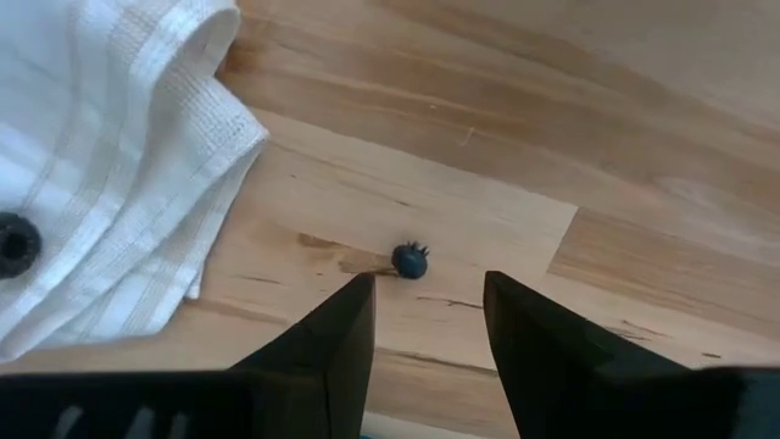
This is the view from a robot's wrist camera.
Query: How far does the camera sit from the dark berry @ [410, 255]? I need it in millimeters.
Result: 156 mm.
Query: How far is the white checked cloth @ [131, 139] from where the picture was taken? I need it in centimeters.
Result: 12.1 cm.
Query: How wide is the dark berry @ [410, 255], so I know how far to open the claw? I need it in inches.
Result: 0.6 in.
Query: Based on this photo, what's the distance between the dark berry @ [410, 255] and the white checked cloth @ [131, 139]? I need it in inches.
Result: 4.0 in.
